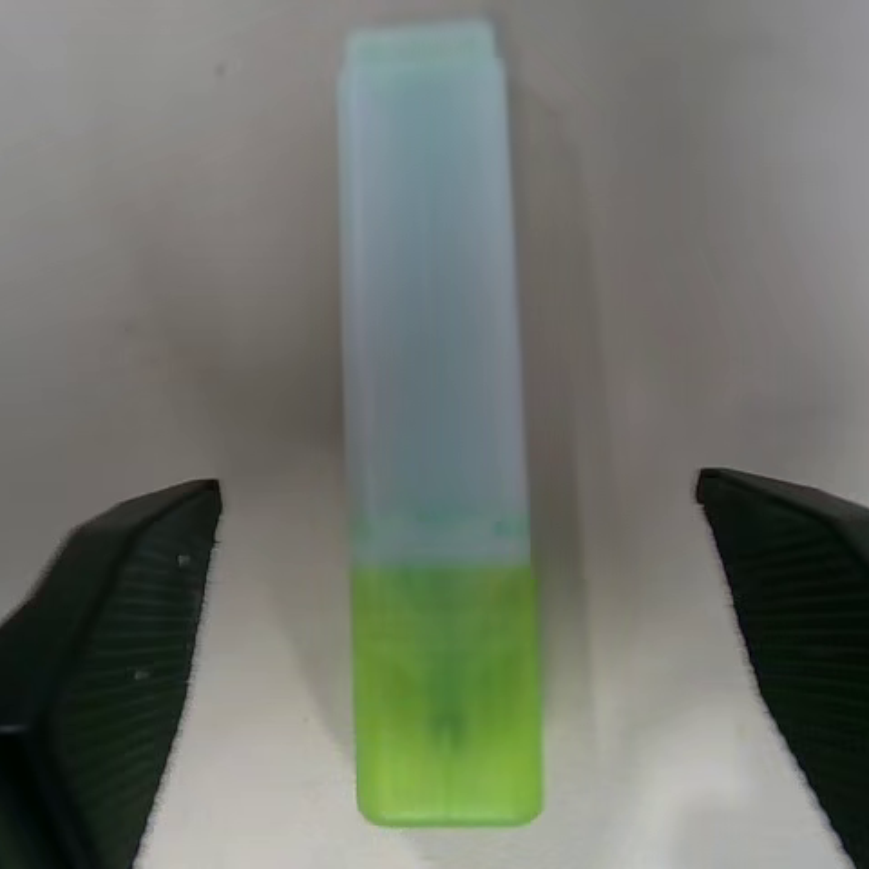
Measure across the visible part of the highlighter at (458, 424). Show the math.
Physical span ~ 2.3 cm
Endpoints: (344, 428), (521, 422)
Span in pixels = sqrt((521 - 344)**2 + (428 - 422)**2) = 177 px
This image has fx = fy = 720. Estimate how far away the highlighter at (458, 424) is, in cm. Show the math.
Distance = focal length * physical span / span in pixels = 720 * 2.3 / 177 = 9.4 cm
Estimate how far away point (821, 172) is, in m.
0.11
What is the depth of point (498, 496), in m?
0.09
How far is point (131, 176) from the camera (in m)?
0.11
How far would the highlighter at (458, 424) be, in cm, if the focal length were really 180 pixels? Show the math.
Distance = focal length * physical span / span in pixels = 180 * 2.3 / 177 = 2.3 cm
